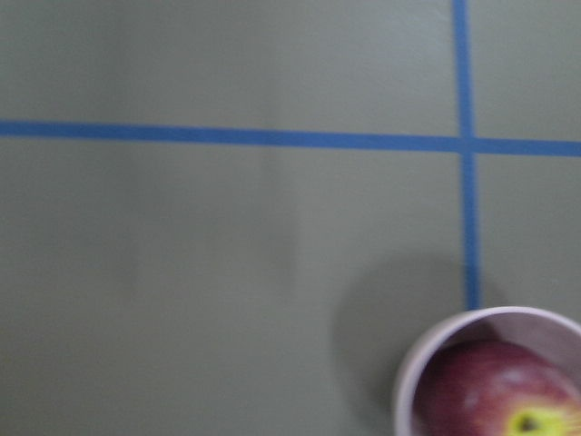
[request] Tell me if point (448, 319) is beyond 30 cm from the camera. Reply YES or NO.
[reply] NO
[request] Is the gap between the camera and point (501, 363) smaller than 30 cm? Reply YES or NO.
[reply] YES
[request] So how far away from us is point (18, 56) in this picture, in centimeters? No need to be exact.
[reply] 27 cm
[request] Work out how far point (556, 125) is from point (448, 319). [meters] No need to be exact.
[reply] 0.14 m
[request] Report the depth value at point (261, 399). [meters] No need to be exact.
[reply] 0.26 m
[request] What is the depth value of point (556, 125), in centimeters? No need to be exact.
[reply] 27 cm
